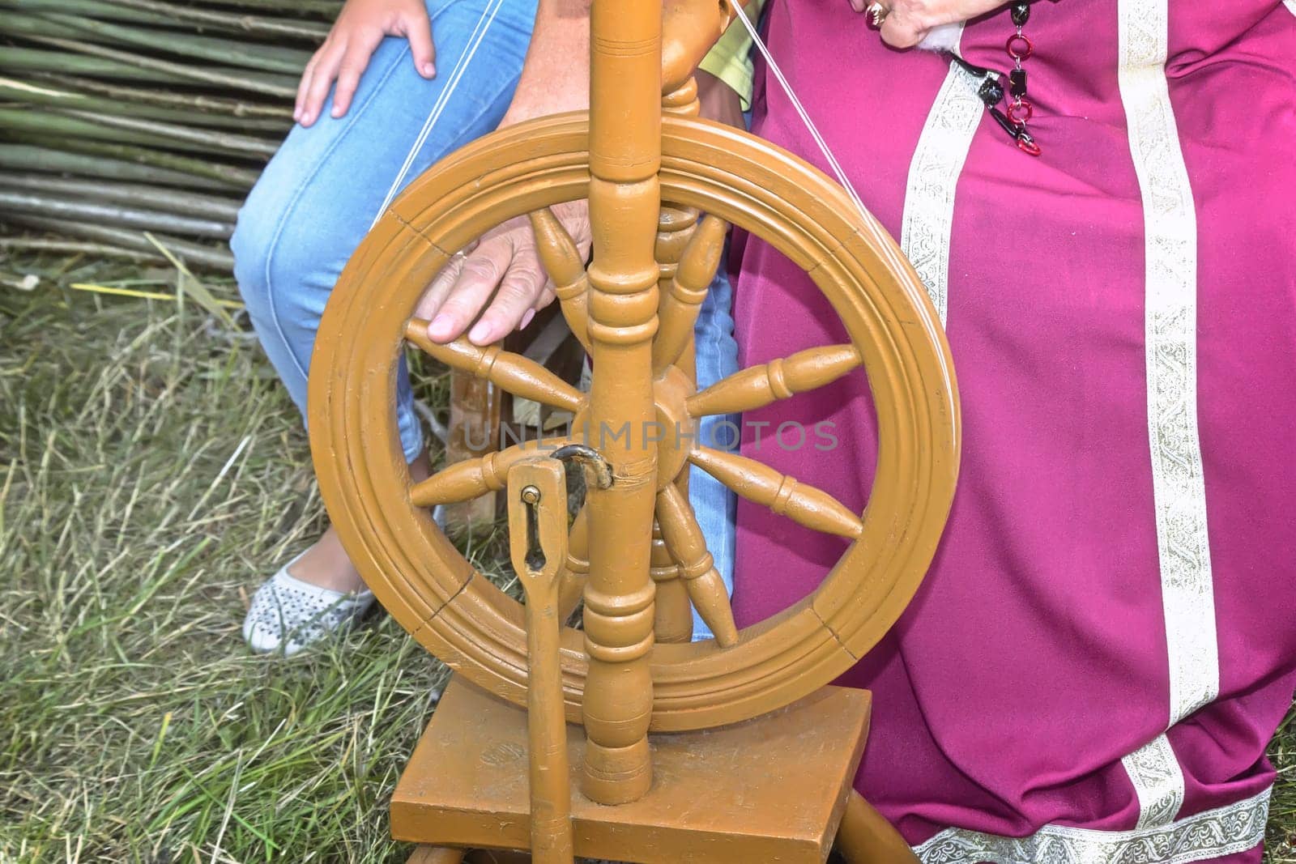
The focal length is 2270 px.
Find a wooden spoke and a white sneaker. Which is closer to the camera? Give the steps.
Wooden spoke: at (499, 368), depth ~ 184.7 cm
White sneaker: at (298, 613), depth ~ 250.3 cm
Depths: 184.7 < 250.3
Answer: wooden spoke
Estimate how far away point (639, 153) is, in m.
1.655
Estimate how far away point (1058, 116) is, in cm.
203.3
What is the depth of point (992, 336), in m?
1.974
